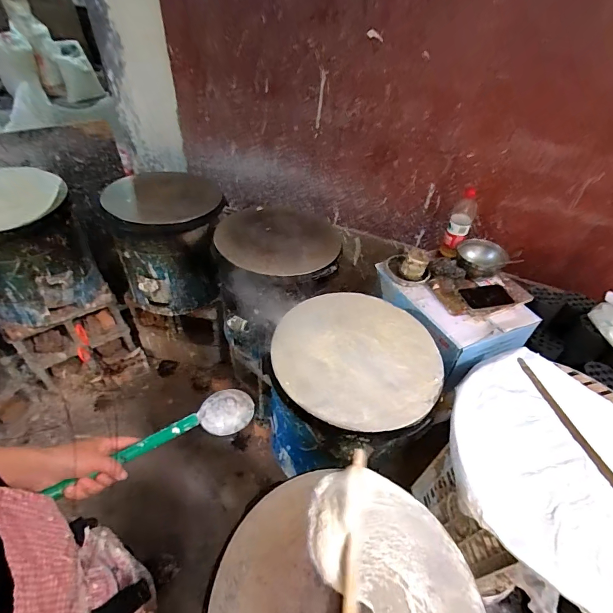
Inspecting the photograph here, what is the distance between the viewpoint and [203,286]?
1326mm

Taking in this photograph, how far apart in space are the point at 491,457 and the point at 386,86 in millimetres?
1135

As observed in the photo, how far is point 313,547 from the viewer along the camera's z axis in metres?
0.534

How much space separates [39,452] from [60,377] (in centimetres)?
115.6

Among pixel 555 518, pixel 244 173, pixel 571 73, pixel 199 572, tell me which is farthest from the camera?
pixel 244 173

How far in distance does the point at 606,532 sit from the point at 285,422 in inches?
23.90

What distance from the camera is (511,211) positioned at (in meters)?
1.245

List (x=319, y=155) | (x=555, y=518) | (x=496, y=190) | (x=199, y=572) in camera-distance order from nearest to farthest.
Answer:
(x=555, y=518), (x=199, y=572), (x=496, y=190), (x=319, y=155)

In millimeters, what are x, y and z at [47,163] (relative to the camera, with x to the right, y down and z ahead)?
(-910, -504, 1262)

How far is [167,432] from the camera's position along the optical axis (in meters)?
0.550

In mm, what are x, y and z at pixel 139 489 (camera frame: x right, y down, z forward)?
(-580, 634, 1245)

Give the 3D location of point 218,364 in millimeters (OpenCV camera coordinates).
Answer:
(-405, 267, 1649)

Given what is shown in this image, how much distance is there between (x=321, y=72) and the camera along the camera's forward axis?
1312 mm

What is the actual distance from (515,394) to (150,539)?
3.803 ft

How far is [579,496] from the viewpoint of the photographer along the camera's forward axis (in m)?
0.648

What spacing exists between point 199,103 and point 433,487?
1.598m

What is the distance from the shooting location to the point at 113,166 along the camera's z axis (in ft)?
4.915

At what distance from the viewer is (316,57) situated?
1.261m

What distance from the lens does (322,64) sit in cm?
128.5

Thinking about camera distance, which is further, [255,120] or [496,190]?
[255,120]

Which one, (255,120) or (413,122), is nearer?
(413,122)

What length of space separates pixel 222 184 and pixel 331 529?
155.9 cm

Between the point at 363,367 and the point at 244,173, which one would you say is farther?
the point at 244,173
